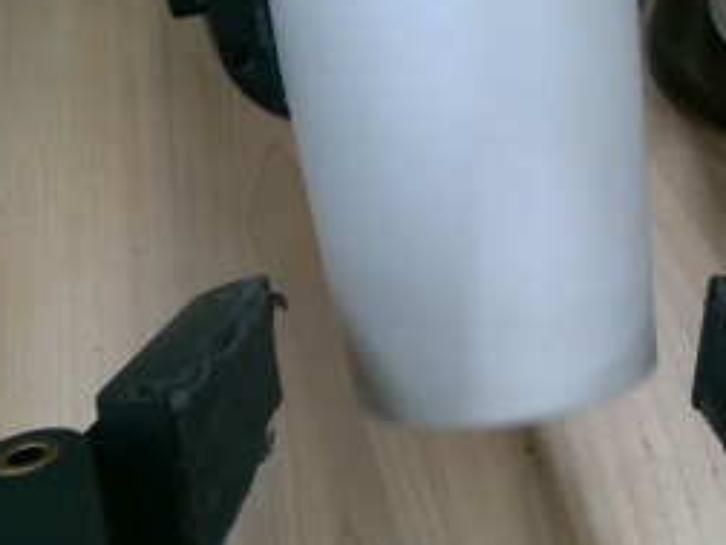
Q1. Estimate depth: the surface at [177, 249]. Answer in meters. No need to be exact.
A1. 0.21 m

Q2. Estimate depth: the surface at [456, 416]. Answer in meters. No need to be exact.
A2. 0.09 m

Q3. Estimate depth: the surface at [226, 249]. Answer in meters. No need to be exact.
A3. 0.21 m

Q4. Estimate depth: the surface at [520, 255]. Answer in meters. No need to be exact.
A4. 0.09 m

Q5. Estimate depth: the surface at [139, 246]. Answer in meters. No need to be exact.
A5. 0.21 m

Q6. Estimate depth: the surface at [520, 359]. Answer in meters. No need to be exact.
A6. 0.09 m

